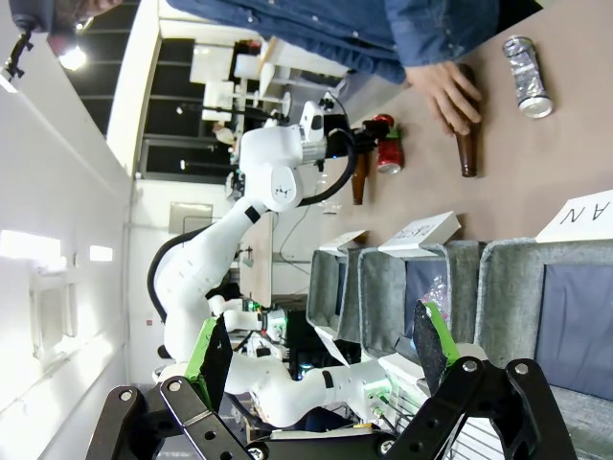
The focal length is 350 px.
<question>How much farther away does pixel (289, 246) sit than pixel (531, 323)? Answer in cm. A rough figure will do. Don't use digits.</question>
<answer>One hundred eighty-five centimetres.</answer>
<question>which one closer to camera, pixel (122, 138) or pixel (70, 396)?</question>
<answer>Pixel (70, 396).</answer>
<question>For this photo, is pixel (283, 302) or pixel (581, 278) closer to the camera?</question>
<answer>Pixel (581, 278).</answer>
<question>Depth of pixel (187, 346) from the viewer? Answer in cm. A rough figure will do. Don't use digits.</question>
<answer>Sixty centimetres.</answer>
<question>So how far is pixel (283, 302) from pixel (187, 346)? Answer in cm. A rough figure will do. Don't use digits.</question>
<answer>One hundred fifty-one centimetres.</answer>
<question>Kindly provide the distance between pixel (122, 138) and pixel (289, 246). Answer in cm. A rough figure will do. Don't use digits.</question>
<answer>Three hundred eighty-five centimetres.</answer>
